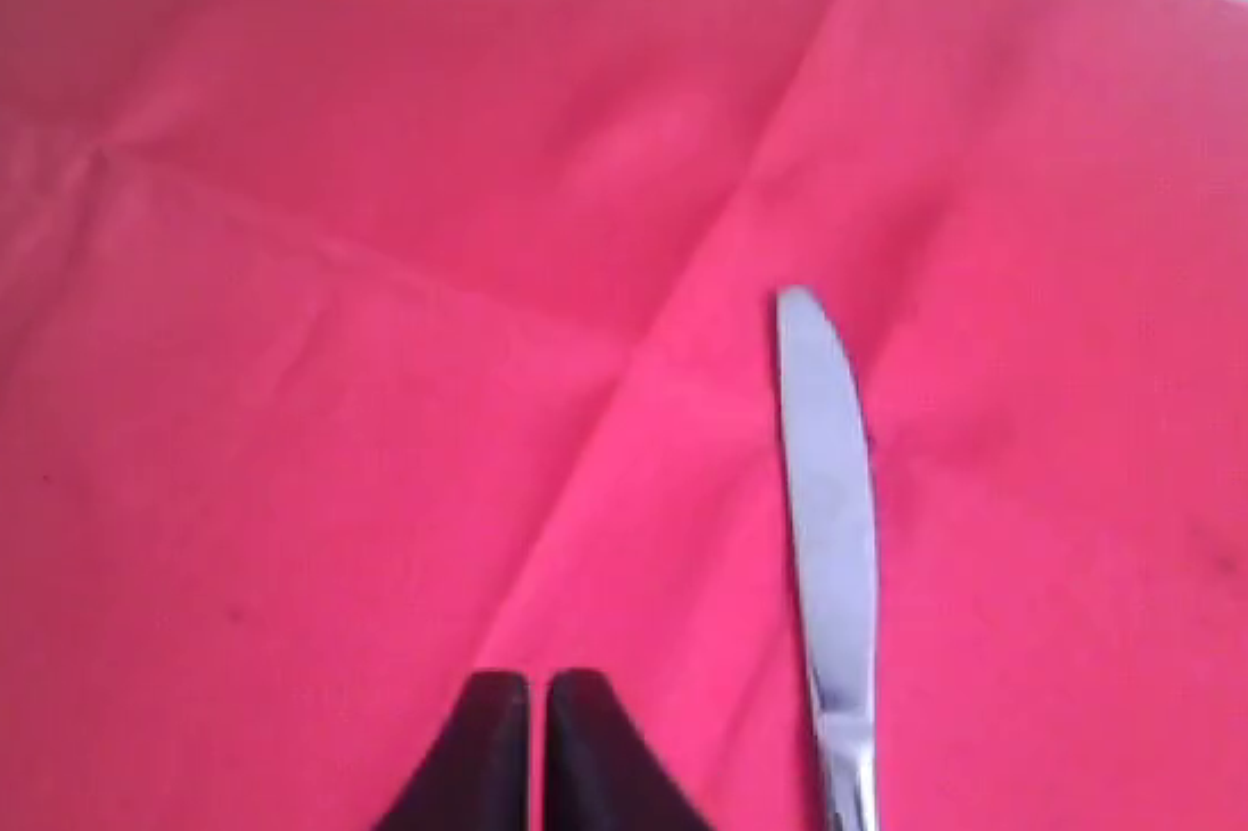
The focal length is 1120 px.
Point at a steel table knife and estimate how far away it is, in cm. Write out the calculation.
Location: (827, 531)
Endpoints: (802, 638), (877, 630)
Apparent size = sqrt((877 - 802)^2 + (638 - 630)^2) = 75 px
Real size: about 1.5 cm
Depth = focal length * real size / apparent size = 1120 * 1.5 / 75 = 22.4 cm
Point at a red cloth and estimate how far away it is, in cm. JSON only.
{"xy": [265, 349], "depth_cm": 27.3}
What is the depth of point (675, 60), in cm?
28.9
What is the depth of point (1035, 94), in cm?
27.2
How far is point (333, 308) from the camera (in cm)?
27.6
